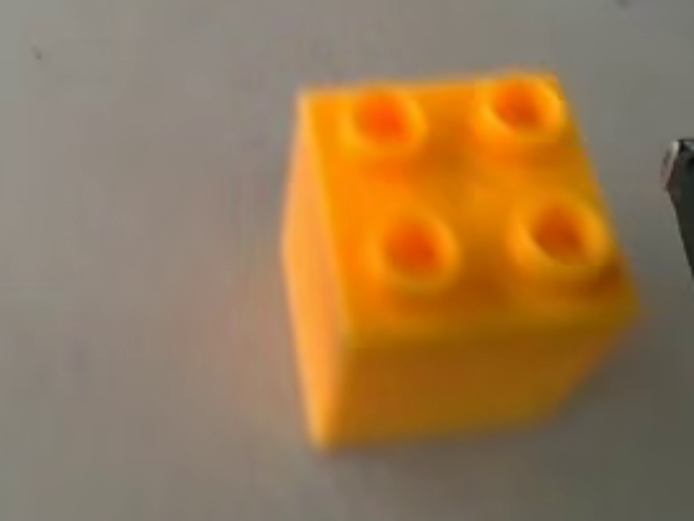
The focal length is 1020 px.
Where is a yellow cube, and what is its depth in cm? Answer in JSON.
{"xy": [460, 285], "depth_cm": 10.5}
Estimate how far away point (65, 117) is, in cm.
15.3
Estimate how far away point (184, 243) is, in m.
0.141
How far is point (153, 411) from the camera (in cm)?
12.8
